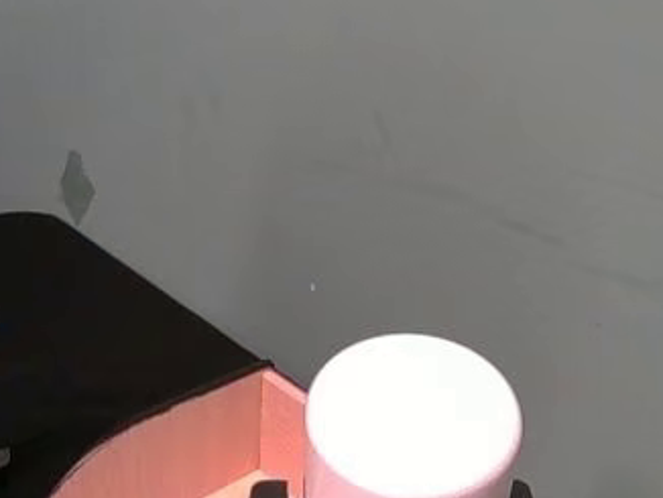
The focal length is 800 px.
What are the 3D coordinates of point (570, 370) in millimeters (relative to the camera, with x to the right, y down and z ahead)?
(124, 63, 410)

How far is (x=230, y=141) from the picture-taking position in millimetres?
577

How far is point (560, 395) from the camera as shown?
1.377ft

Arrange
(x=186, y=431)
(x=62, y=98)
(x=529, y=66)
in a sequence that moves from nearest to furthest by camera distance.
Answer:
(x=186, y=431) → (x=529, y=66) → (x=62, y=98)

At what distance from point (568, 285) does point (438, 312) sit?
3.59 inches

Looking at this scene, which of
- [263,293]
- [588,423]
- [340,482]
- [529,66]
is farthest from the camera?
[263,293]

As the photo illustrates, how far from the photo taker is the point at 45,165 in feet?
2.673

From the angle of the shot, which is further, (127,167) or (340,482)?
(127,167)

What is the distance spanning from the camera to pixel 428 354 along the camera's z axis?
136 millimetres

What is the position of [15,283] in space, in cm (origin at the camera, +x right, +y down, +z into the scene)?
(-27.1, 3.0, 69.2)

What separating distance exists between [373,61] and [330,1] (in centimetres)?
4.7

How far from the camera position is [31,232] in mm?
787

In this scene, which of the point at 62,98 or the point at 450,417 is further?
the point at 62,98

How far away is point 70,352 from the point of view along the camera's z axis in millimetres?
600

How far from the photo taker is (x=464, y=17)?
1.330 ft

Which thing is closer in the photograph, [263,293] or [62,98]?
[263,293]

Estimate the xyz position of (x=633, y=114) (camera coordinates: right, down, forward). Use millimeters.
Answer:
(135, -60, 353)

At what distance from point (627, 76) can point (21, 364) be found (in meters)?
0.453

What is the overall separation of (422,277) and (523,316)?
0.071 m

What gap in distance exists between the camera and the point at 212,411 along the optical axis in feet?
1.099

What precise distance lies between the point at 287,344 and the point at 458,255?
18.5 cm

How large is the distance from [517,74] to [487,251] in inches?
3.79

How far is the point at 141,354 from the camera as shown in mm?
606
